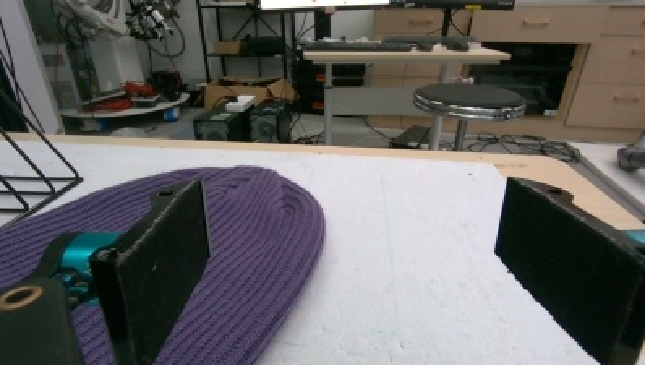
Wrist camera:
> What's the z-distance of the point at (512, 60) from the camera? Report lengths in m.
2.282 metres
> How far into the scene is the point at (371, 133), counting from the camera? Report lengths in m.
2.518 metres
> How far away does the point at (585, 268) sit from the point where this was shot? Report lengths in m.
0.071 metres
